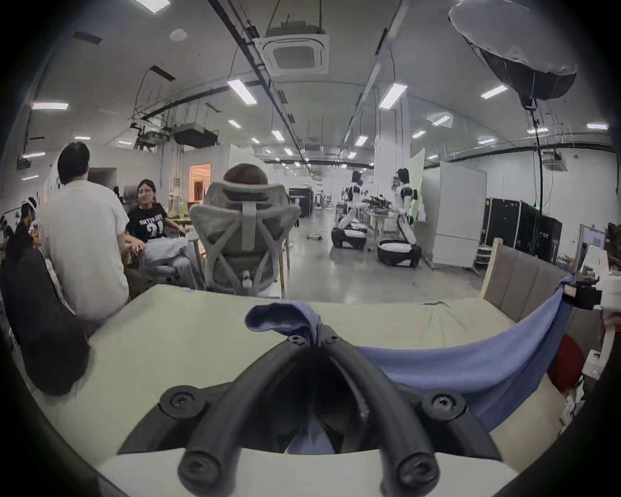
[request] delta depth the spot at (x=326, y=252) vs the spot at (x=164, y=217)? Answer in a sentence.
[reply] The spot at (x=326, y=252) is farther from the camera than the spot at (x=164, y=217) by 2.0 m.
[request] How distant is the spot at (x=274, y=324) from the spot at (x=216, y=114)? Answer in a sentence.
[reply] The segment joining the spot at (x=216, y=114) and the spot at (x=274, y=324) has a length of 7.5 m.
[request] Tell me the distance from the camera to the spot at (x=267, y=138). Tell me briefly.
[reply] The spot at (x=267, y=138) sits 6.5 m from the camera.
[request] Range to the spot at (x=466, y=226)? Answer in a sentence.
[reply] The spot at (x=466, y=226) has a depth from the camera of 2.3 m.
